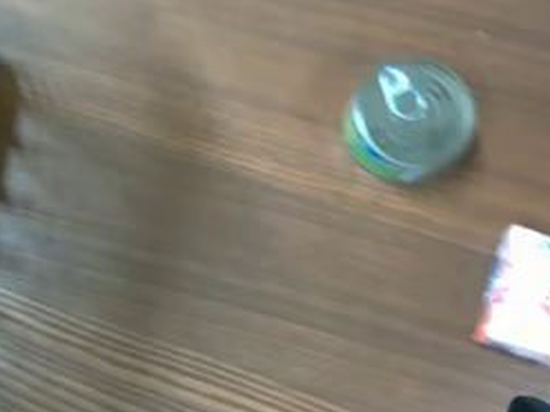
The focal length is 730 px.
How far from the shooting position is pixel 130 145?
477mm

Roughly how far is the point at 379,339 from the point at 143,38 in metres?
0.26

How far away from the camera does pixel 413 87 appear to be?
1.583 ft

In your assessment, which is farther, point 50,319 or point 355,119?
point 355,119

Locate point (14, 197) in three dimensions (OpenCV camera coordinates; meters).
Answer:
(-0.172, -0.006, 0.456)

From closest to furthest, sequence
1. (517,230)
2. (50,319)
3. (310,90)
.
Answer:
1. (50,319)
2. (517,230)
3. (310,90)

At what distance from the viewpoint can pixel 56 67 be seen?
0.48 meters

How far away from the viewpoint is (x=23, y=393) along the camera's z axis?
0.43m

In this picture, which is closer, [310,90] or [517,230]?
[517,230]

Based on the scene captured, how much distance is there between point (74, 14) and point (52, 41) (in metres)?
0.03

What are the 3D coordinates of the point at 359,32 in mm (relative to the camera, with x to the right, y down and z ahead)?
(57, -123, 524)

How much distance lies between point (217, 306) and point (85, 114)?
6.13 inches

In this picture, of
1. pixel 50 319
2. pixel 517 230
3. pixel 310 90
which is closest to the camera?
pixel 50 319

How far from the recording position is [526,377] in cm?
48.2

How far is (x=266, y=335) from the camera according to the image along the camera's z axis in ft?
1.51

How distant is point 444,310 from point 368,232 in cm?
6.6

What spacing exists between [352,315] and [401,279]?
4.0cm

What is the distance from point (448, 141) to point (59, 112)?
0.25 m

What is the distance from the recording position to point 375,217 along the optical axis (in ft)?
1.61

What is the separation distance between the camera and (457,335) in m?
0.48

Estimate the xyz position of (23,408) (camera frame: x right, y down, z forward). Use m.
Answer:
(-0.154, 0.125, 0.426)

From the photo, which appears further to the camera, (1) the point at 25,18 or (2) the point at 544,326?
(1) the point at 25,18

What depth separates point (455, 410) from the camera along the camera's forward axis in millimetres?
470
